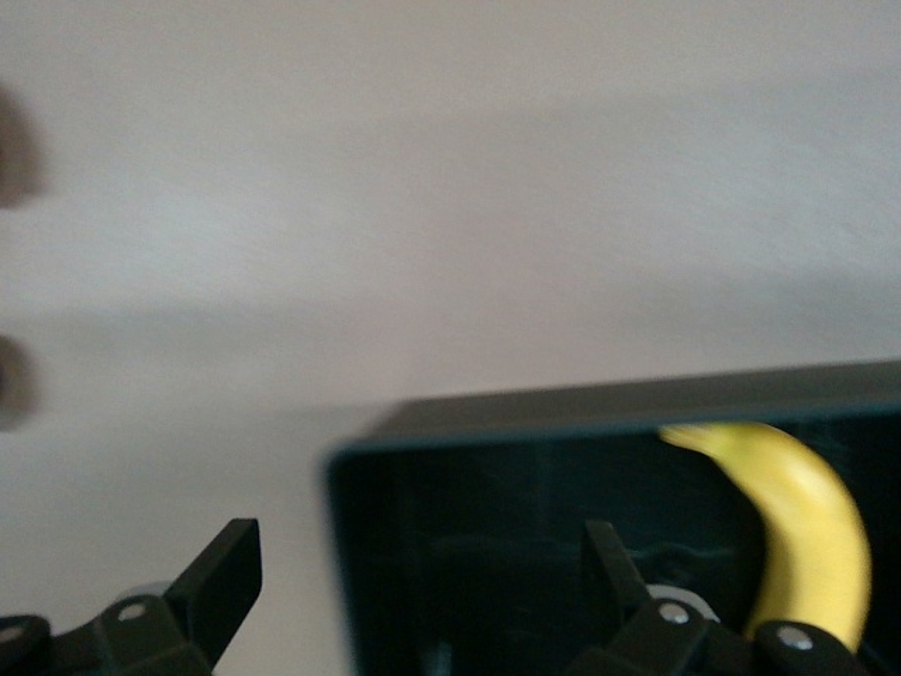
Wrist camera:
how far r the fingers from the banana I'd put it at 22.3 cm.
